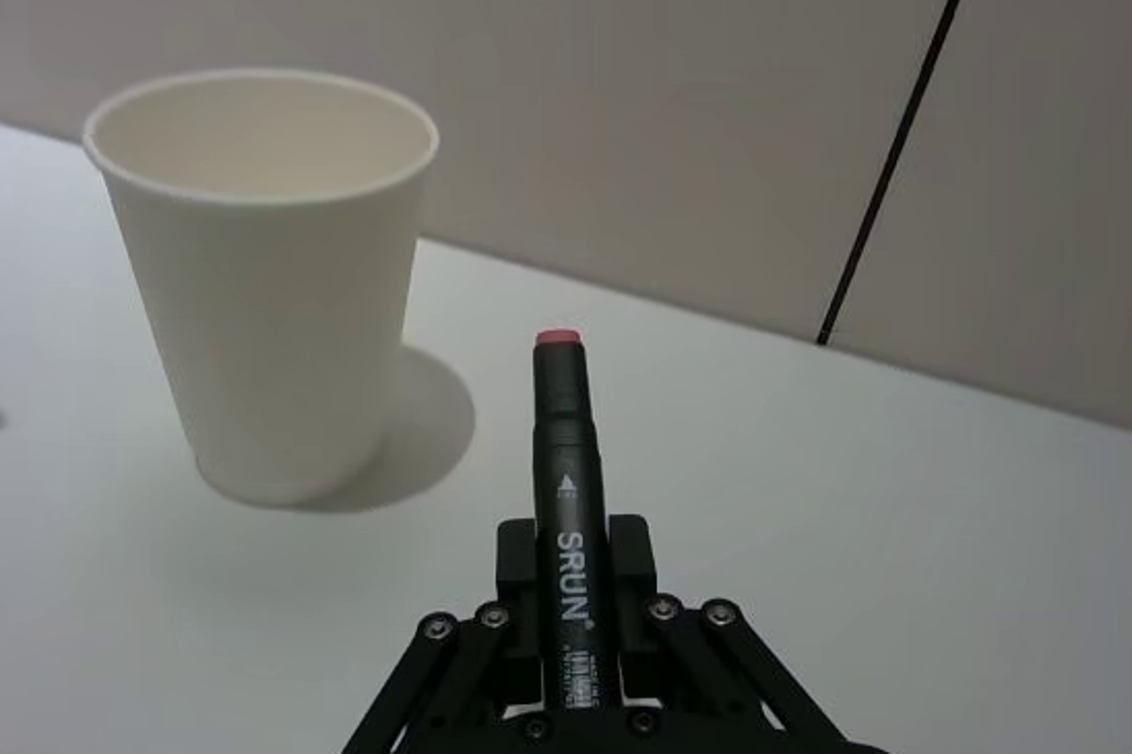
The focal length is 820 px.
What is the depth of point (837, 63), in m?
0.309
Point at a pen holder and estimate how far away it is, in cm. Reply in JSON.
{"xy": [279, 300], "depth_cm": 21.8}
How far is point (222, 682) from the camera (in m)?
0.214
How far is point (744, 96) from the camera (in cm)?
32.6
